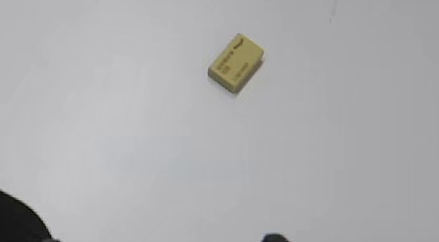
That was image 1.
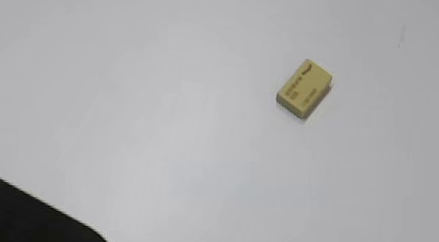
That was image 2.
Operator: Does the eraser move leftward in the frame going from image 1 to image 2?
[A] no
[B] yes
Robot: A
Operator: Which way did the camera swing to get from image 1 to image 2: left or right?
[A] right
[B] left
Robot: B
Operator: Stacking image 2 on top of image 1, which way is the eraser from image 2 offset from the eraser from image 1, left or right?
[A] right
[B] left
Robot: A
